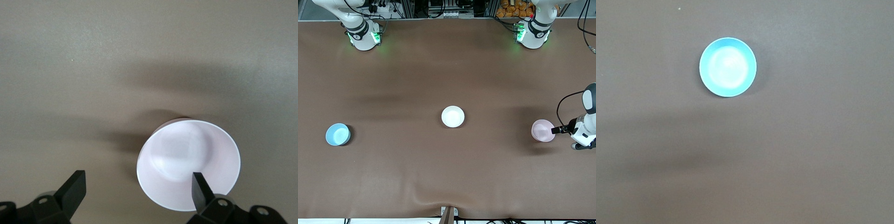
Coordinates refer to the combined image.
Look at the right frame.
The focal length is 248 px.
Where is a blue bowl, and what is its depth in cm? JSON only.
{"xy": [728, 67], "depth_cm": 55.0}
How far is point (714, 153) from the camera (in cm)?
61.4
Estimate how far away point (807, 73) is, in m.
0.56
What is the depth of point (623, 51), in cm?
55.1
